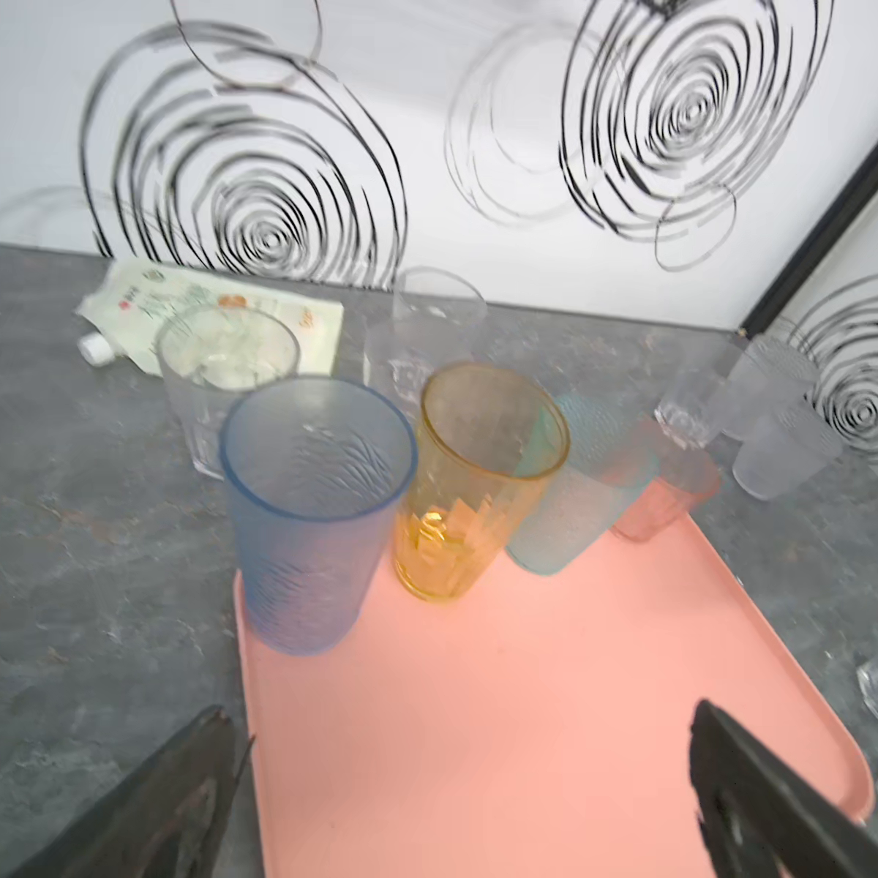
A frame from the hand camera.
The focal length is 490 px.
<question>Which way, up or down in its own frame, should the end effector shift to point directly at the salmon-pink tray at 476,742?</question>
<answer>Down.</answer>
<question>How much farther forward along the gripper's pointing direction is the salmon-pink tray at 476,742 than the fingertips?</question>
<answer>Approx. 12.3 centimetres.</answer>
